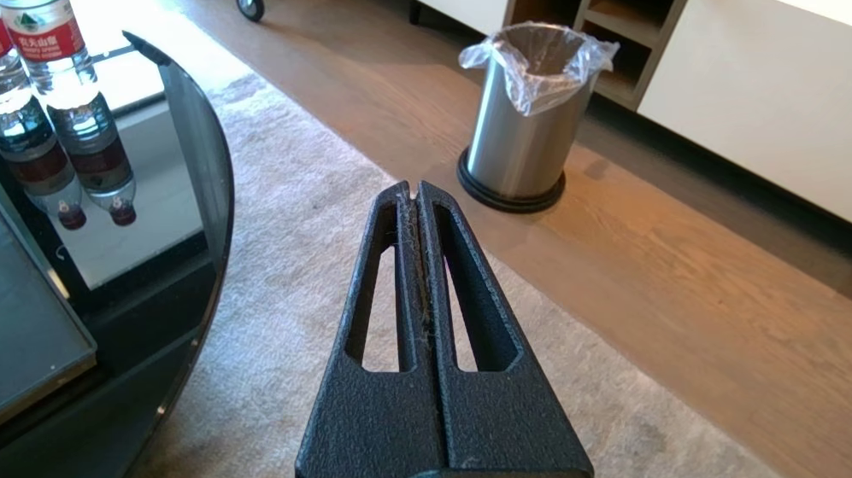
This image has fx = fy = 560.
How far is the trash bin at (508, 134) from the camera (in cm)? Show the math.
True size ≈ 36.2 cm
Edge pixels: (484, 203), (548, 25)
Size in pixels = sqrt((548 - 484)^2 + (203 - 25)^2) = 189 px
Distance = focal length * true size / size in pixels = 560 * 36.2 / 189 = 107.3 cm
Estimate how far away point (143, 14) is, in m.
1.691
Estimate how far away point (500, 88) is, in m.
1.010
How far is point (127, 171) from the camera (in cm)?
51.0
